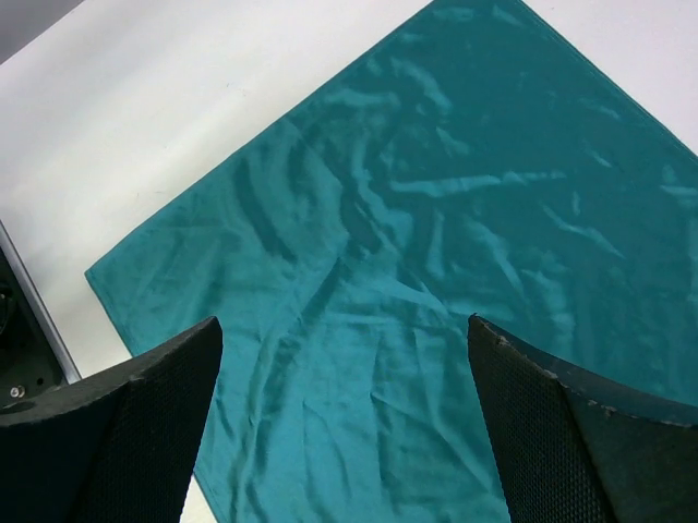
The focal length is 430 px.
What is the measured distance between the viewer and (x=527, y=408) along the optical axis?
0.098 metres

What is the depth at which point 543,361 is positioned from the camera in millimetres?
98

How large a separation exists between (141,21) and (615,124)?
1.578 feet

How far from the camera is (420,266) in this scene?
358 mm

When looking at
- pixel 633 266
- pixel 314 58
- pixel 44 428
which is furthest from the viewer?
pixel 314 58

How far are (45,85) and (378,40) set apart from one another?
363mm

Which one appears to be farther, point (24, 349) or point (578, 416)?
point (24, 349)

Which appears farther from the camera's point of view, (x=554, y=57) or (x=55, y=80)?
(x=55, y=80)

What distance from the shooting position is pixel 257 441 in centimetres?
35.2

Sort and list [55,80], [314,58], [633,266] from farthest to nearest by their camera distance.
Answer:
[55,80] → [314,58] → [633,266]

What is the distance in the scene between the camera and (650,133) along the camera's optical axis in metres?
0.347

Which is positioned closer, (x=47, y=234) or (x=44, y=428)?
(x=44, y=428)

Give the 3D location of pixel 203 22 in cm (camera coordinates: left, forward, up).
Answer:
(15.0, 44.2, 25.1)

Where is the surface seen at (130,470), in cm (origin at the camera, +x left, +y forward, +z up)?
(4.4, 8.5, -4.2)

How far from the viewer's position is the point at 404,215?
14.51 inches

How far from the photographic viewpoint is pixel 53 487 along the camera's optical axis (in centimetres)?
6.4

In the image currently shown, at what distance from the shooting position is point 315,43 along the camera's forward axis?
1.362ft

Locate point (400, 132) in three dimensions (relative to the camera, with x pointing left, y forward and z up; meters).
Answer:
(-0.048, 0.384, 0.117)

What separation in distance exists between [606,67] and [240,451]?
45.2 cm

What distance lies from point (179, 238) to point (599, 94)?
0.394m

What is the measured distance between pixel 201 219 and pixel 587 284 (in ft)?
1.107

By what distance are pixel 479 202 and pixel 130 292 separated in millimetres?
326

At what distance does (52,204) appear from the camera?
42.7 centimetres
